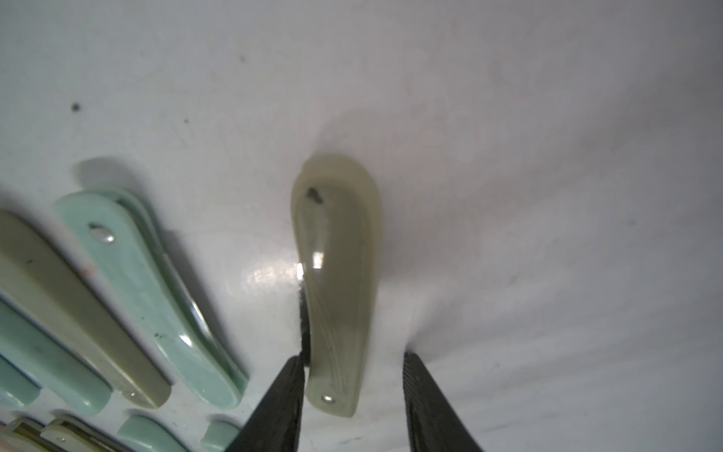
In camera coordinates, pixel column 482, row 263 has a depth of 71 mm.
Of pixel column 119, row 330 and pixel column 142, row 136, the camera is closer to pixel column 142, row 136.
Relative to the camera, pixel column 472, row 265 sits at a depth of 72 mm.
